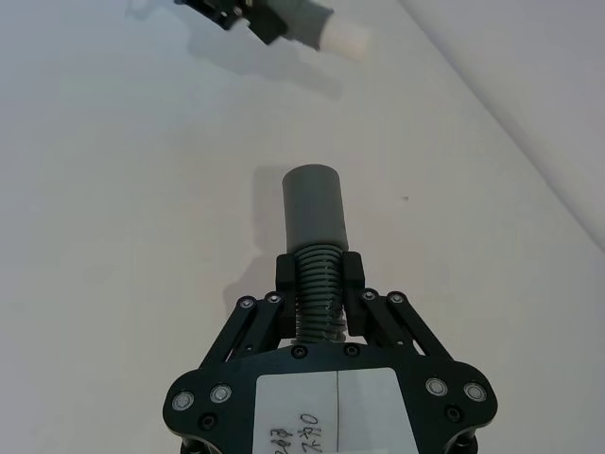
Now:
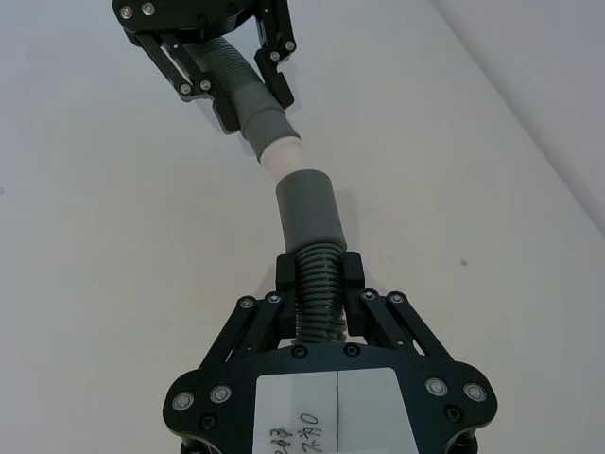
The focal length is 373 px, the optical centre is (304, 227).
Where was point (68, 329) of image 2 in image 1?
out of view
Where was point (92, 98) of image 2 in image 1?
out of view
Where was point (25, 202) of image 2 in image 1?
out of view
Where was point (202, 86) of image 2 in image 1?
moved
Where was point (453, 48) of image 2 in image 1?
out of view
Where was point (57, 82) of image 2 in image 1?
out of view
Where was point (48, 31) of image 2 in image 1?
out of view
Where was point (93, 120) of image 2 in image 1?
out of view
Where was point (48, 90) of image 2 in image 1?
out of view
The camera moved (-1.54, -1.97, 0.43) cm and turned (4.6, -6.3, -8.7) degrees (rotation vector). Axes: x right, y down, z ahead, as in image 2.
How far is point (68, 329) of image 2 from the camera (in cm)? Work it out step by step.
In image 1: out of view, so can't triangulate
Estimated depth ≈ 20.9 cm
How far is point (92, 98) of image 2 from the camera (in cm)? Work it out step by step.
In image 1: out of view, so can't triangulate
Estimated depth ≈ 27.6 cm
